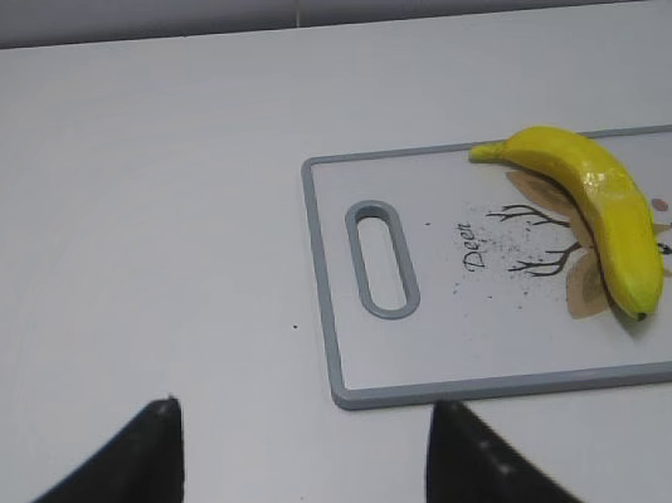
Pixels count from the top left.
- Where should a text box go to avoid covering the banana, right or left?
- Left
- Is a small leftward camera yaw a good way to centre the cutting board at [498, 311]?
- No
- To look directly at the banana, should a person facing the camera head-on turn left or right?
- Left
